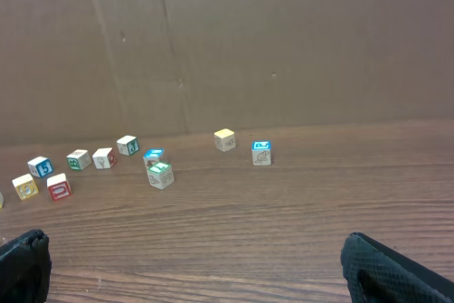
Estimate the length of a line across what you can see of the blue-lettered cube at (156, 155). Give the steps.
Actual size ≈ 3.8 cm
Edges: (144, 160), (164, 153)
Size in the image = √((164 − 144)² + (160 − 153)²) = 21 px
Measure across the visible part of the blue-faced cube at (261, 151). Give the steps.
Actual size ≈ 3.9 cm
Edges: (261, 141), (261, 165)
Size in the image = 165 − 141 = 24 px
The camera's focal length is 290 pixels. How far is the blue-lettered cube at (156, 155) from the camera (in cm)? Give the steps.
Depth = focal length × actual size ÷ size in the image = 290 × 3.8 ÷ 21 = 52.5 cm
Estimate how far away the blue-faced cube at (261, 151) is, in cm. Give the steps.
Depth = focal length × actual size ÷ size in the image = 290 × 3.9 ÷ 24 = 47.1 cm
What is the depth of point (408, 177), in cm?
40.3
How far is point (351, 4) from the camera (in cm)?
49.6
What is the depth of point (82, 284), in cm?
32.4
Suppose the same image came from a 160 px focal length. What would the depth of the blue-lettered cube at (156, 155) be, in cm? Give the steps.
Depth = focal length × actual size ÷ size in the image = 160 × 3.8 ÷ 21 = 29.0 cm
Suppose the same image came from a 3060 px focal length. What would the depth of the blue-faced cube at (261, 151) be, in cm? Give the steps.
Depth = focal length × actual size ÷ size in the image = 3060 × 3.9 ÷ 24 = 497.2 cm
